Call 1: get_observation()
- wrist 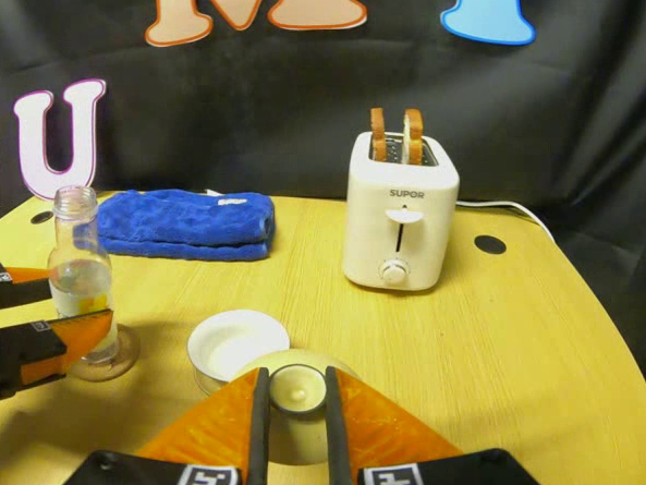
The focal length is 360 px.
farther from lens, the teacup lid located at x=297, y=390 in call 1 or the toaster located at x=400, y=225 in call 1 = toaster
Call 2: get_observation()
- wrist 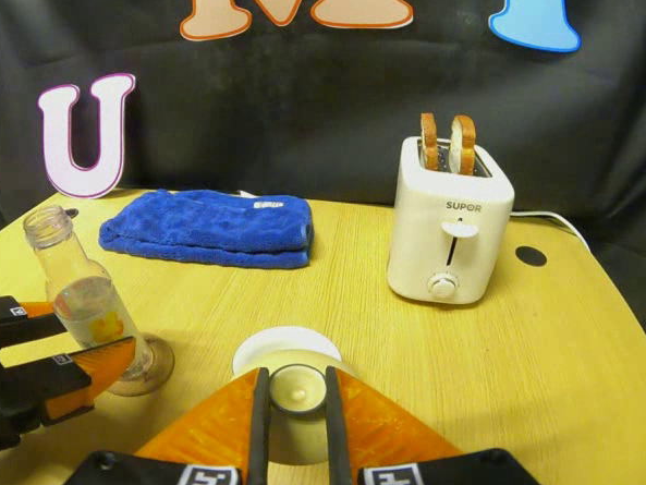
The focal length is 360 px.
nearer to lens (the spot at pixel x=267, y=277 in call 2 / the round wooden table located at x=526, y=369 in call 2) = round wooden table located at x=526, y=369 in call 2
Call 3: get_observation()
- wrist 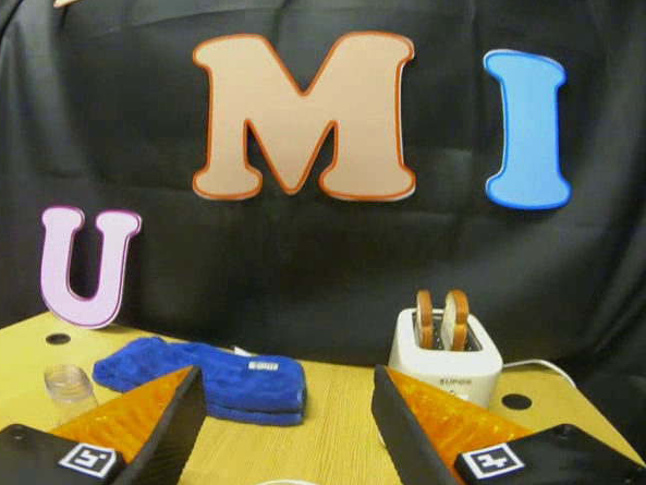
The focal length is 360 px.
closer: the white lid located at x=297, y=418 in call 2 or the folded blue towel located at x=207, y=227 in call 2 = white lid
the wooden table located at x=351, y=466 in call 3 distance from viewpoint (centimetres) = 34.8
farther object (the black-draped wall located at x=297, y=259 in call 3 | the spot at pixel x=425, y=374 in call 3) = black-draped wall located at x=297, y=259 in call 3
